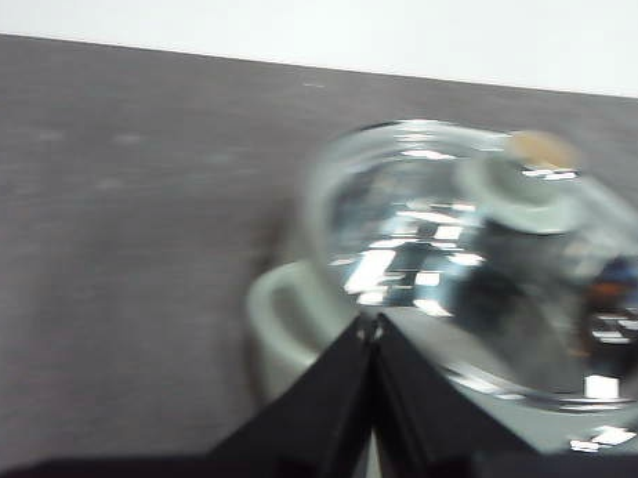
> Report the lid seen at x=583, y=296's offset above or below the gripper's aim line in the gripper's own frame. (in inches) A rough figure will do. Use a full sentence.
The gripper's vertical error to the lid seen at x=583, y=296, expressed in its own frame, is 5 in down.
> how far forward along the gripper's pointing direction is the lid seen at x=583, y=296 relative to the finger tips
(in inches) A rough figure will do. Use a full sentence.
In the pointing direction, the distance still to close between the jaws and the lid is 10 in.
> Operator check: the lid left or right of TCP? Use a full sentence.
With respect to the fingers, the lid is located on the right.
